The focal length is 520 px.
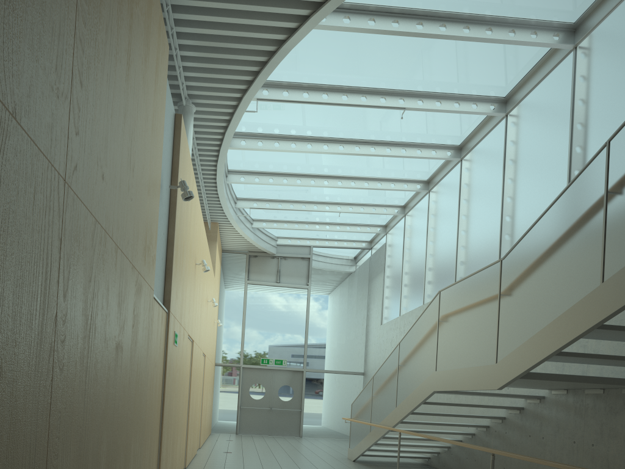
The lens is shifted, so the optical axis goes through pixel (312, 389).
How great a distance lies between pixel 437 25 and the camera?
634 cm

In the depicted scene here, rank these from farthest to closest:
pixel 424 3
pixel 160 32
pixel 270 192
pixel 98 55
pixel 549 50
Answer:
pixel 270 192, pixel 549 50, pixel 424 3, pixel 160 32, pixel 98 55

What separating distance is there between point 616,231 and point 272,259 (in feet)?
44.8

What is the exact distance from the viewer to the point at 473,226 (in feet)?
30.4

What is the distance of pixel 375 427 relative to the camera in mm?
8988

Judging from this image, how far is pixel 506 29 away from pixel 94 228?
6.42 m

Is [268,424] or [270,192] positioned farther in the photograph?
[268,424]

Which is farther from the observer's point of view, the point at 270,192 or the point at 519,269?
the point at 270,192

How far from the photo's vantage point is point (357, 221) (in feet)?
48.1

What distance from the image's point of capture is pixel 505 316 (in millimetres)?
4818

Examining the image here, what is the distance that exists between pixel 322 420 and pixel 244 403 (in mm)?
2512

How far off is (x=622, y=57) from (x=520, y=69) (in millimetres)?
1980

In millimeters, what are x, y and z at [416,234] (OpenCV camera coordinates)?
(2483, -3696, 12371)

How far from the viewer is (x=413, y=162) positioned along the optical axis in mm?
10639

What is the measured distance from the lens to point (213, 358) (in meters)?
14.9

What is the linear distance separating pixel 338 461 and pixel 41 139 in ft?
29.6

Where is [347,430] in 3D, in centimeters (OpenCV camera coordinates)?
(112, 131, 1655)

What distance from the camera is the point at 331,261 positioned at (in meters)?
16.5

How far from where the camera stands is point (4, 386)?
1669 millimetres

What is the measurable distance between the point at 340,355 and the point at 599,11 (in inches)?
442

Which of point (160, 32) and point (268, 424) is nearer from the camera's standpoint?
point (160, 32)

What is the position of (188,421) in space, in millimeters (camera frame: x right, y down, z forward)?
(-1975, 497, 8244)

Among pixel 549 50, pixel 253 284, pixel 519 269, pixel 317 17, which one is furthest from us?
pixel 253 284
